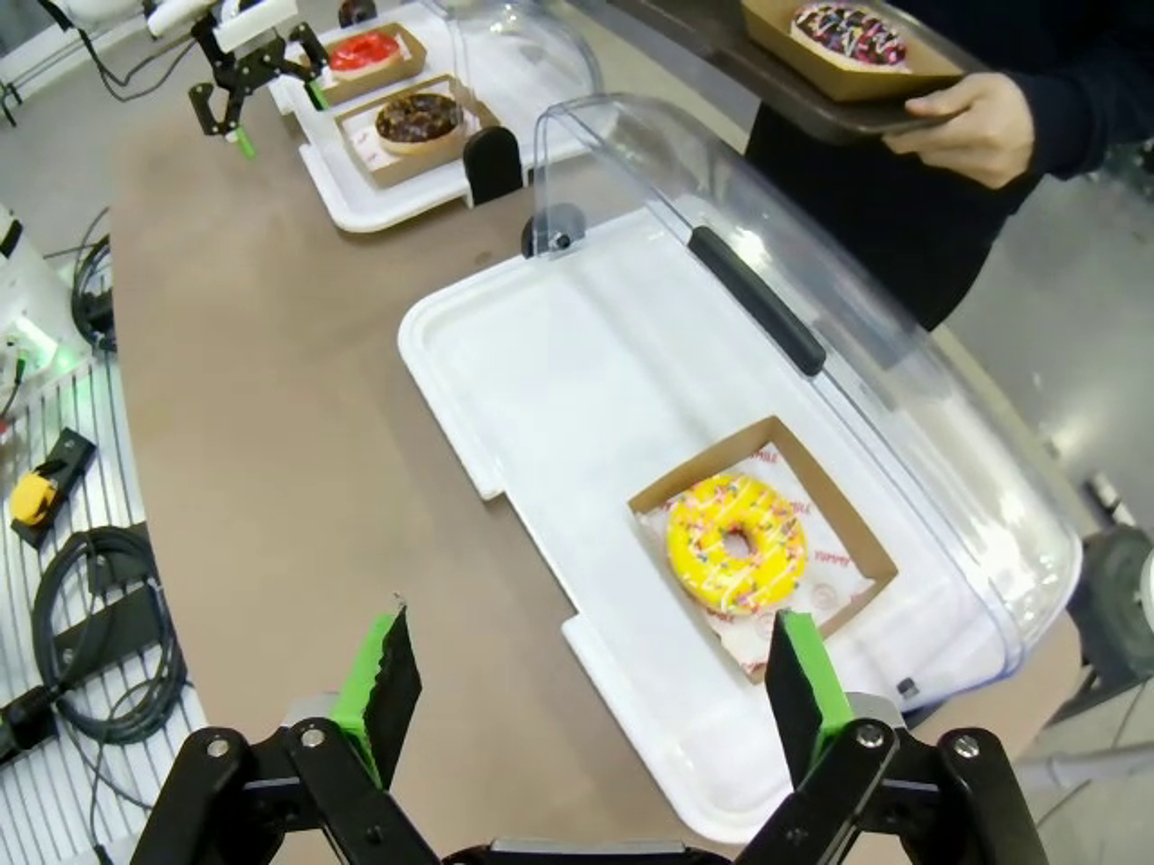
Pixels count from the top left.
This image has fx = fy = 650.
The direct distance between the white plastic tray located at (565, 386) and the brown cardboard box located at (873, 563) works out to 26 cm.
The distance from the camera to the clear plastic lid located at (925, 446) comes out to 27 cm.
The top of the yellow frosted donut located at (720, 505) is 4 cm above the table.
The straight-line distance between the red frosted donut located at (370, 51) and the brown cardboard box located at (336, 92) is 8 cm.
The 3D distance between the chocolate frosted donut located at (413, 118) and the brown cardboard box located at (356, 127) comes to 8 cm.
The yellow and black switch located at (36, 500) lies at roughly 56 cm from the camera.
